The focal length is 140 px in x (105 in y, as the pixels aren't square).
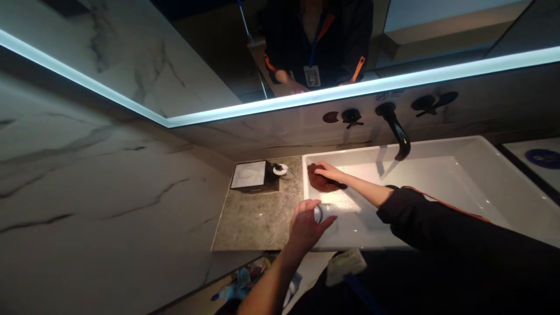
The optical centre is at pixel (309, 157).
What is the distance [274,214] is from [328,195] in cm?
25.9

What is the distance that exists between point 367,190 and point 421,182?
12.98 inches

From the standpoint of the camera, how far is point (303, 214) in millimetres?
323

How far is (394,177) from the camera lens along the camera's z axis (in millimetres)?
555

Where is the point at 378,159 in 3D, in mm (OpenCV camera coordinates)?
(276, 13, 558)

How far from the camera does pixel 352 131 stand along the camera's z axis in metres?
0.551

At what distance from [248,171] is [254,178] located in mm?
54

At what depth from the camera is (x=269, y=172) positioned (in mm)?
676

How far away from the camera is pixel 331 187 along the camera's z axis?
1.722 feet

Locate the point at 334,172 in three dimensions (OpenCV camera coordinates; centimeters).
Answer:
(7.9, 6.1, 44.1)

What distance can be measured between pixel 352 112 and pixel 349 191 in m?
0.376

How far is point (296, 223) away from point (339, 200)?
25.6 centimetres

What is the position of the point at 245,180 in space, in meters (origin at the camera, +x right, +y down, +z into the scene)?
(-0.251, 0.120, 0.554)

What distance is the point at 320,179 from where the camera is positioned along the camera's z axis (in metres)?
0.509

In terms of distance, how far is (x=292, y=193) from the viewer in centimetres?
62.7

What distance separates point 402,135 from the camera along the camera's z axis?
360 millimetres

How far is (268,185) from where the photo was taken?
0.676 meters
